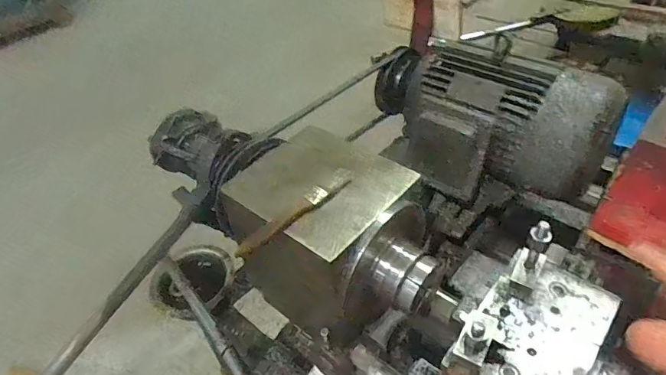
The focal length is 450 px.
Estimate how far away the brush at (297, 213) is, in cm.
47.0
